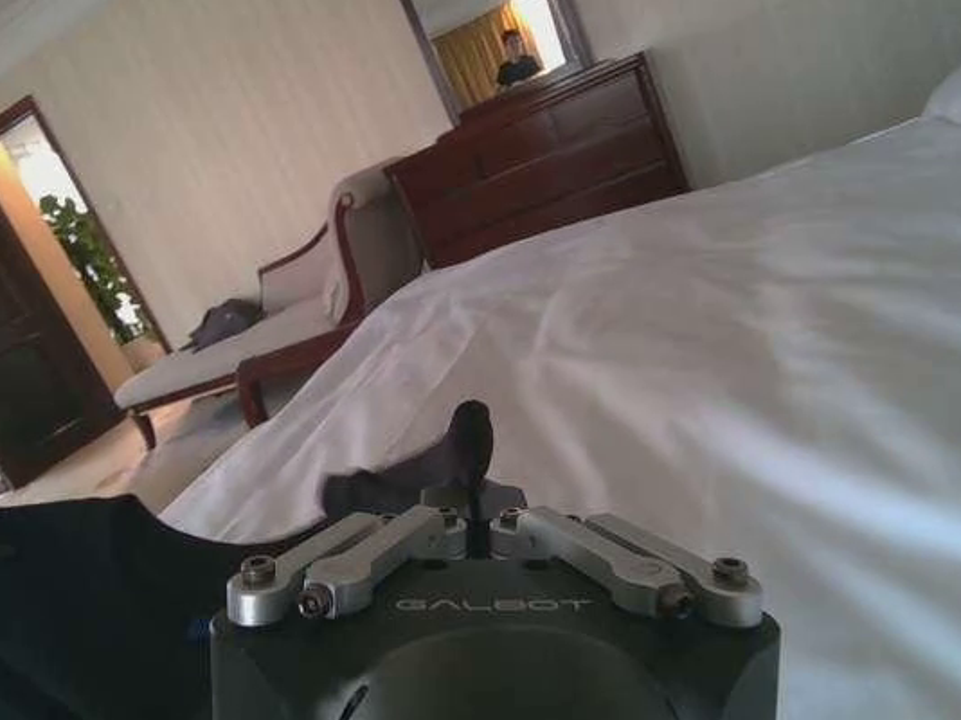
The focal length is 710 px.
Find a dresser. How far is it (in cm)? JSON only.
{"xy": [569, 150], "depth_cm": 280.7}
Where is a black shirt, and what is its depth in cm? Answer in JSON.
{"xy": [511, 71], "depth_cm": 317.1}
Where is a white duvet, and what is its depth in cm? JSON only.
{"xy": [760, 368], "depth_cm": 56.7}
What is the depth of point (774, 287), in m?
0.719
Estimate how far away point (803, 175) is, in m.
1.130
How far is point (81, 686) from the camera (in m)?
0.373
